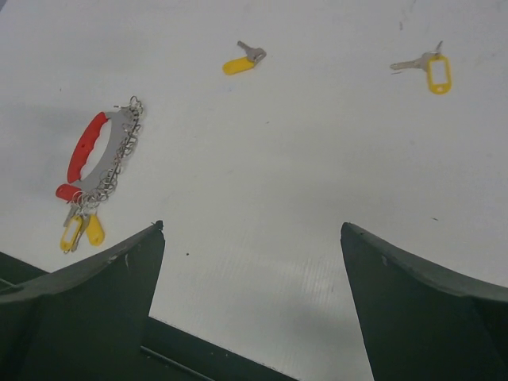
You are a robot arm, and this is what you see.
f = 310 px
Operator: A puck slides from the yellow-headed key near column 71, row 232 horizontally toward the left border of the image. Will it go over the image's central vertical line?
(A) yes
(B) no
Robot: (B) no
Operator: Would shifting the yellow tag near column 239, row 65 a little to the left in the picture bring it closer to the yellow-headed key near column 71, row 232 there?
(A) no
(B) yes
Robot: (B) yes
